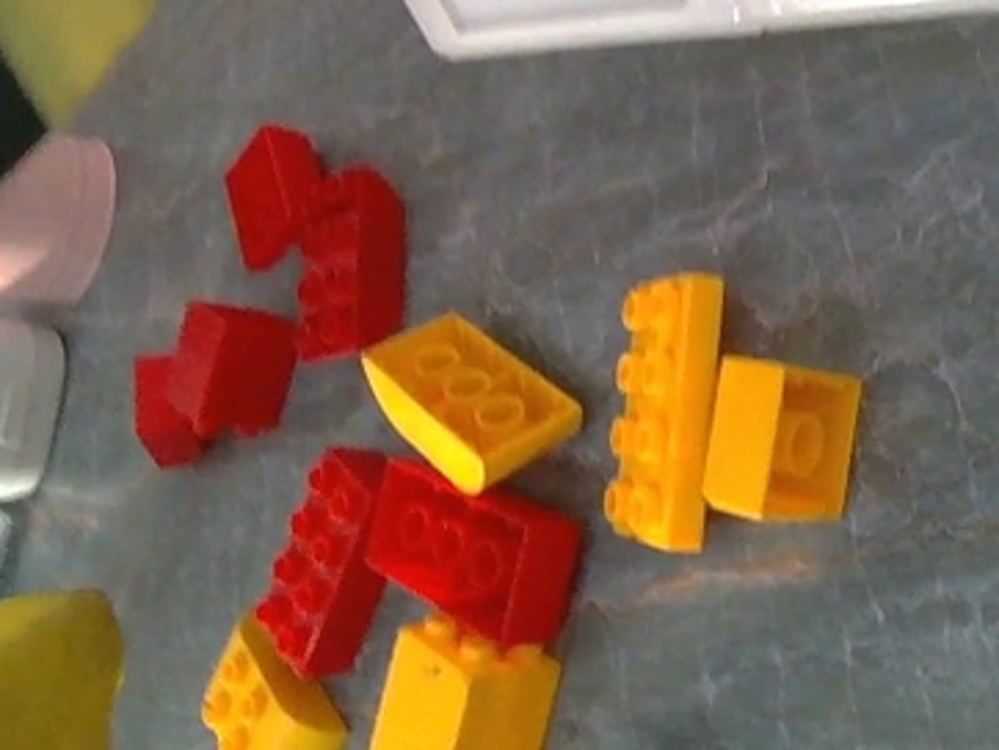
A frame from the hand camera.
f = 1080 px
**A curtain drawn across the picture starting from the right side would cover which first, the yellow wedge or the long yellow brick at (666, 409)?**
the long yellow brick

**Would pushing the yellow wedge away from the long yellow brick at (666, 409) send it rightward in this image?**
no

